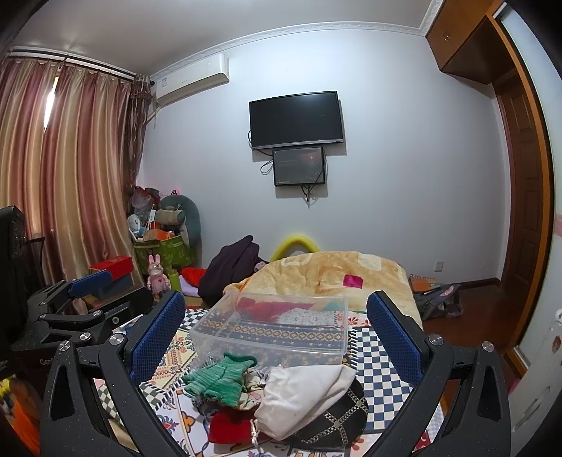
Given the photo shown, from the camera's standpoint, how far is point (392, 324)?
82mm

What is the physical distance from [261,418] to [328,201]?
5.285 ft

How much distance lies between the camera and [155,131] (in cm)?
192.5

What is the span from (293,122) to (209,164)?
0.833 meters

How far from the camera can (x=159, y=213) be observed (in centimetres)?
183.6

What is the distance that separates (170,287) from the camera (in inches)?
46.19

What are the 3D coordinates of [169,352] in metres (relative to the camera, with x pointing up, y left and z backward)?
(-0.245, 0.213, -0.359)

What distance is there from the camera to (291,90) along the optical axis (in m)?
1.531

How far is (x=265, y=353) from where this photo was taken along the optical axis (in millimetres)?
289

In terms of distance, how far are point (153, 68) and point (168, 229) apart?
1.865m

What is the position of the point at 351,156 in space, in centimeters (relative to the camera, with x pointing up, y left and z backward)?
(59.3, -59.4, -153.2)

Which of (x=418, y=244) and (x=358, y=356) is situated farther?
(x=418, y=244)

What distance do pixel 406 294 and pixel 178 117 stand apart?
233.8 centimetres

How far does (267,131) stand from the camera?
1587mm

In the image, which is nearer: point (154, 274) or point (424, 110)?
point (154, 274)

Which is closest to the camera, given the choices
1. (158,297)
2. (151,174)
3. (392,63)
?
(158,297)

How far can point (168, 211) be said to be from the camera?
1.834 meters

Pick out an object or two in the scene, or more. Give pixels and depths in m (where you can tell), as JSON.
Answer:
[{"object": "clear plastic box", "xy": [274, 325]}, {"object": "white drawstring pouch", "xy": [304, 396], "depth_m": 0.186}, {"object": "red cloth", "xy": [228, 427]}, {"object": "green knitted garment", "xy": [220, 378], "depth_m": 0.233}]
